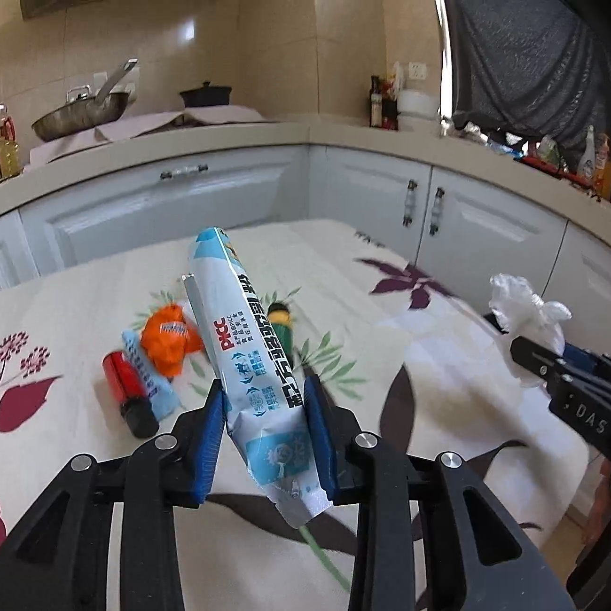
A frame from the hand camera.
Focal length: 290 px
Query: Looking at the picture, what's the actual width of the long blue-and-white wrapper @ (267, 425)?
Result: 2.8 cm.
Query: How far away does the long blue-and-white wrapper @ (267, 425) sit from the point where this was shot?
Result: 10.2 cm.
